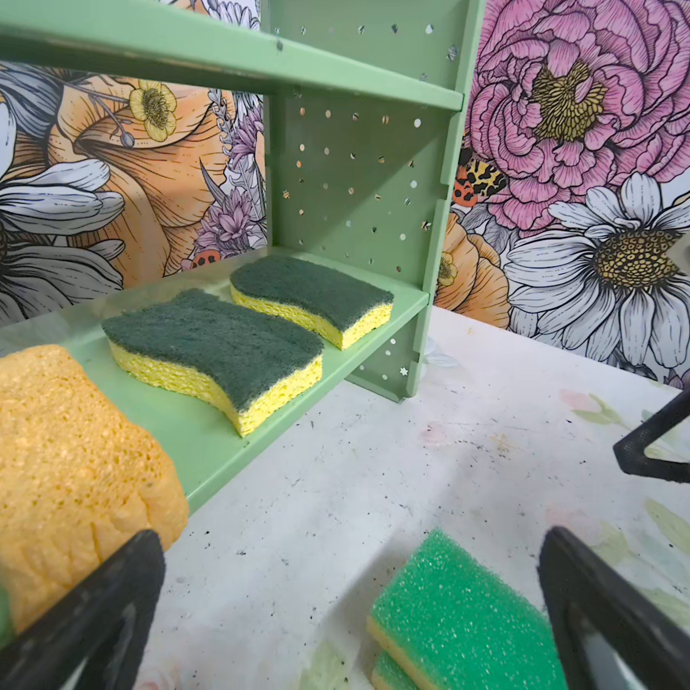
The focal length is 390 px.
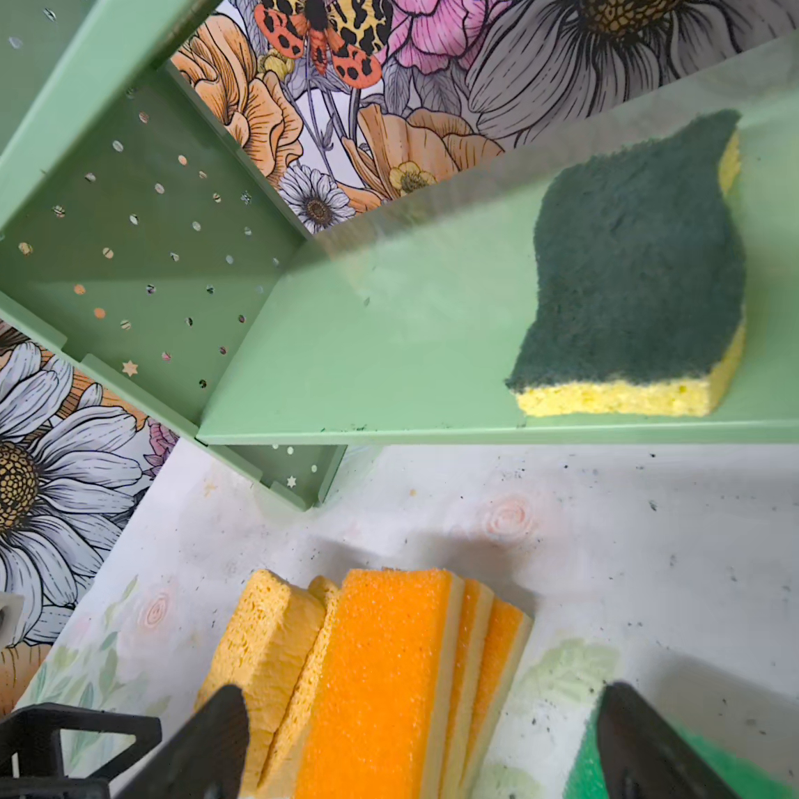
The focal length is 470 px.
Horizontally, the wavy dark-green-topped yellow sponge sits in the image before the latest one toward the left.
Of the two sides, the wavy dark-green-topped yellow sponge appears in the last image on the right.
